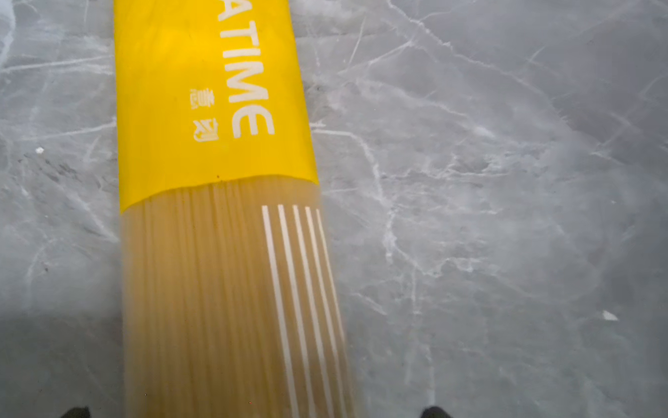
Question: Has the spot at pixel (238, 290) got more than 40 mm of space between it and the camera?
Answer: Yes

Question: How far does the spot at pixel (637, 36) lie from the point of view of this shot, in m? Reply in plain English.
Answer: Looking through the camera, the spot at pixel (637, 36) is about 0.243 m away.

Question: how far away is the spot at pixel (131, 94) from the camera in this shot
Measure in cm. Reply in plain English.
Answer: Along the camera's viewing axis, the spot at pixel (131, 94) is 12.2 cm out.

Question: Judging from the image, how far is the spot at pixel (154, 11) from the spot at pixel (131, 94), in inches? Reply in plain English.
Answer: Measured point to point, the spot at pixel (154, 11) and the spot at pixel (131, 94) are 1.4 in apart.

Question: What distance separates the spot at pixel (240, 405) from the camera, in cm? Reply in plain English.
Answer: The spot at pixel (240, 405) sits 8.6 cm from the camera.

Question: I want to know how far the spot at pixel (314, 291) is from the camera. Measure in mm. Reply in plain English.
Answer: The spot at pixel (314, 291) has a depth from the camera of 106 mm.

